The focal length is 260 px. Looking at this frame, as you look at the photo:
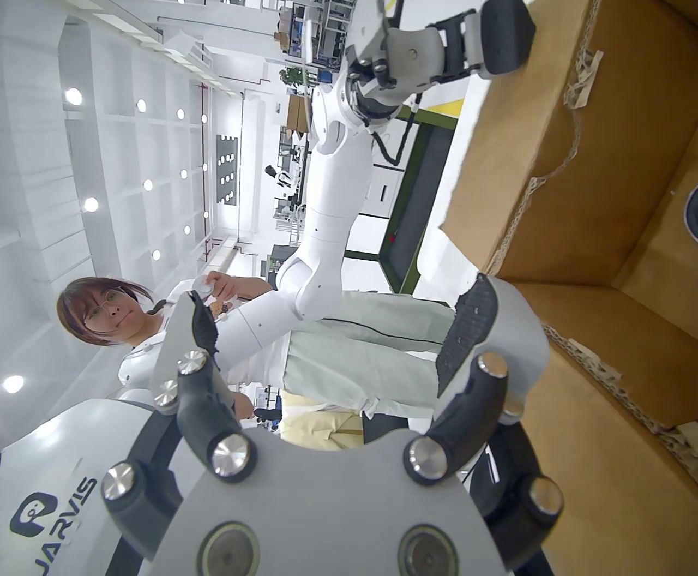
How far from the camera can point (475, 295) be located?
9.2 cm

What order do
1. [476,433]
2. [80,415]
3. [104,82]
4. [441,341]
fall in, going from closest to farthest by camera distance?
[476,433]
[80,415]
[441,341]
[104,82]

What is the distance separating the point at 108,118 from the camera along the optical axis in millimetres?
4113

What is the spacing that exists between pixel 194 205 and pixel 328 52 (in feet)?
15.69

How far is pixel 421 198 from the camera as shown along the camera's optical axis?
997 mm

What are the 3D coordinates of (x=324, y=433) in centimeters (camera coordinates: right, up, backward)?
(-7.0, -76.9, -124.7)

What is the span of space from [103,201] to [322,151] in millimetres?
5803

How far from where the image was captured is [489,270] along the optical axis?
0.731 ft

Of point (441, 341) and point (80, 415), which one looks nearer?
point (80, 415)

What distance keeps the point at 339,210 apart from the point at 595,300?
321 mm

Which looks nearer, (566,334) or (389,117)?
(566,334)

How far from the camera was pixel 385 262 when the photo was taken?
1.25m

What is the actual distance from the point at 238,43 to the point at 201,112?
2115 mm

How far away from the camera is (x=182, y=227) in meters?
6.43

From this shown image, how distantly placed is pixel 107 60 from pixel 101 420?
20.757 feet

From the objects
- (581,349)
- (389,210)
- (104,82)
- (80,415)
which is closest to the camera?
(581,349)

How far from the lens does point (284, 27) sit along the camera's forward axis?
15.764 feet

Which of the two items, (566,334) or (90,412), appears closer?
(566,334)

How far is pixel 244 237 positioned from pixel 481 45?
7621 millimetres

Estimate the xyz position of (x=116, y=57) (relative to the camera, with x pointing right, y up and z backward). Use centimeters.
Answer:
(-377.3, 376.2, -403.4)

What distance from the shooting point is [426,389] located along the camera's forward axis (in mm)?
755

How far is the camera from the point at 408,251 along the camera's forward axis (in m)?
1.07

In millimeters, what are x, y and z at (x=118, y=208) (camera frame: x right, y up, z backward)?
(-4055, 1265, -4646)
